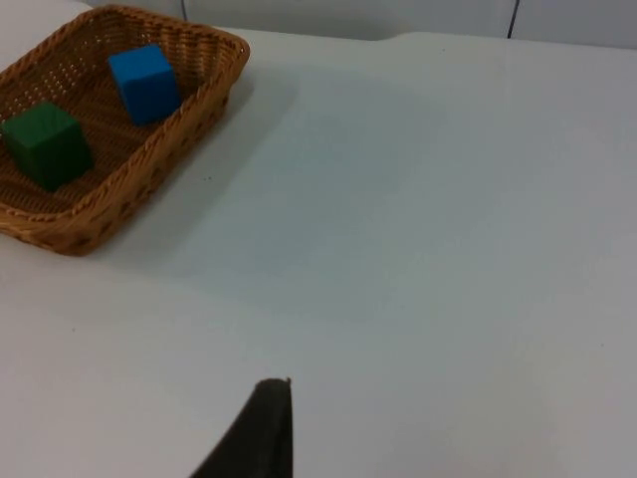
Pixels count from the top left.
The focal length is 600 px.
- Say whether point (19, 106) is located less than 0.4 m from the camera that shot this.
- nope
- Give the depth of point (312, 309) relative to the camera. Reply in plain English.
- Point (312, 309) has a depth from the camera of 0.468 m.
